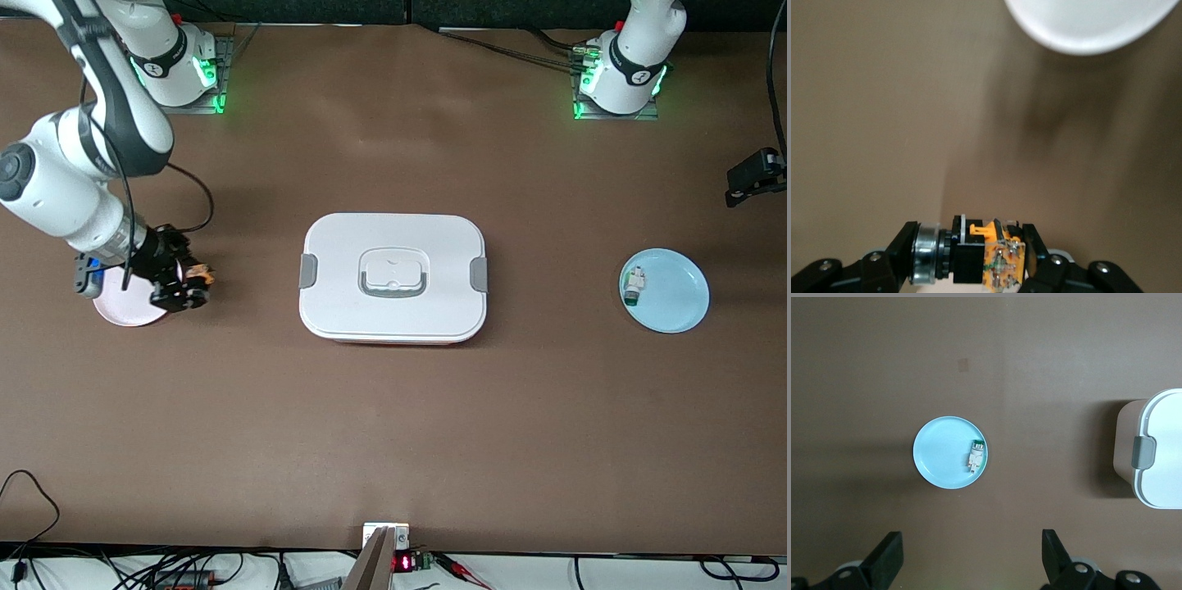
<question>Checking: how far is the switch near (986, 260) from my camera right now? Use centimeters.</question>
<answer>~13.3 cm.</answer>
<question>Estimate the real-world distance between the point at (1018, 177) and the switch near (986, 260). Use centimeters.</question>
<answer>~21.5 cm.</answer>
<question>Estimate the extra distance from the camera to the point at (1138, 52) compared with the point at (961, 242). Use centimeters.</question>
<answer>~13.1 cm.</answer>
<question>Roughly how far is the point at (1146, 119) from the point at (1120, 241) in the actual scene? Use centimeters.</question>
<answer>~19.7 cm.</answer>
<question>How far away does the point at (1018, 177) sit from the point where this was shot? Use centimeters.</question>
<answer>~34.2 cm.</answer>
